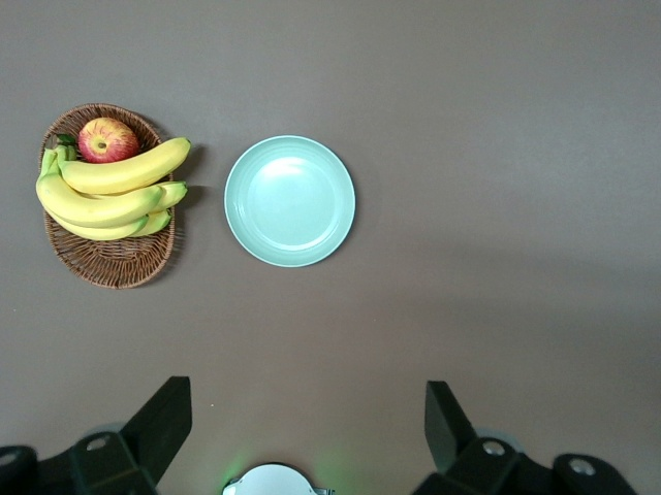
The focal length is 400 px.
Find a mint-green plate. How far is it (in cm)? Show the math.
Pixel: (290, 196)
Opposite edges: (289, 135), (289, 266)
Size in the image = 266 - 135 = 131 px
Actual size ≈ 19.8 cm
Depth = focal length × actual size / size in the image = 400 × 19.8 / 131 = 60.5 cm
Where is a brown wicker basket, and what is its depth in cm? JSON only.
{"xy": [122, 263], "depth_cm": 64.9}
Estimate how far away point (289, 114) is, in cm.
60.5
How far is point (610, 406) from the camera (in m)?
0.68
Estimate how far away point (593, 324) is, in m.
0.65
